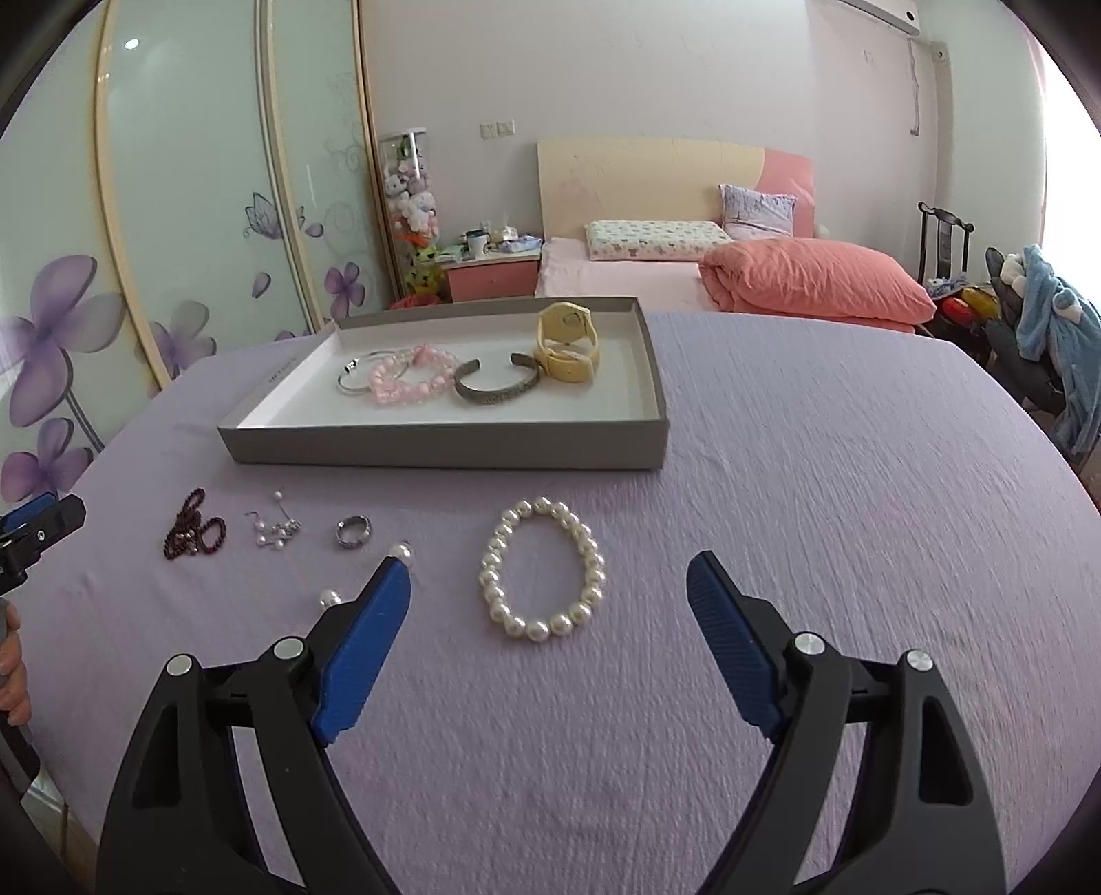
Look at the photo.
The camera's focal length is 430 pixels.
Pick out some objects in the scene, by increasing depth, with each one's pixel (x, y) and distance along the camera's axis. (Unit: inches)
pearl earring: [276, 535]; 8.5 in
silver ring: [353, 531]; 8.5 in
silver bangle: [480, 396]; 11.8 in
pink bead bracelet: [387, 387]; 12.7 in
yellow wristwatch: [561, 324]; 14.0 in
pink folded quilt: [813, 278]; 36.3 in
white patterned pillow: [607, 239]; 64.6 in
white patterned pillow: [748, 213]; 66.9 in

